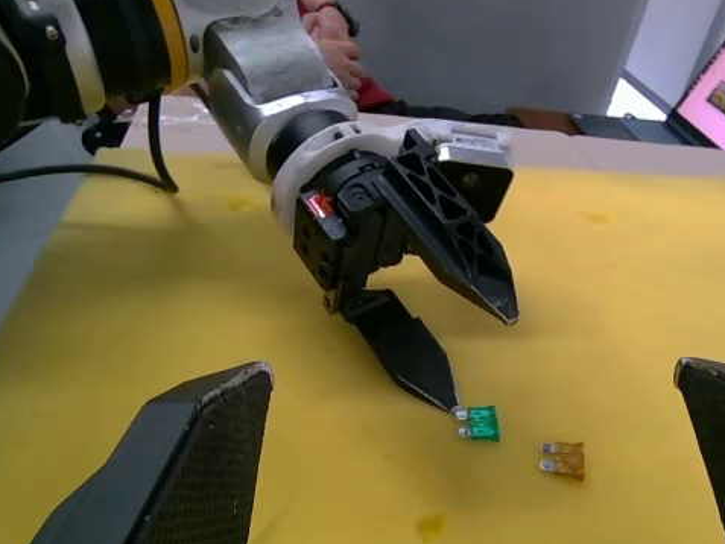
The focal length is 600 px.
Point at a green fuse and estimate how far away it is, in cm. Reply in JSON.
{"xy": [479, 421], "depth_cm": 25.9}
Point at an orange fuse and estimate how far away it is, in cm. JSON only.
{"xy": [563, 459], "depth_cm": 25.2}
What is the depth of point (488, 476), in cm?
24.2
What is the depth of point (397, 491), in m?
0.231
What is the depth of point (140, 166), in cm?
37.6
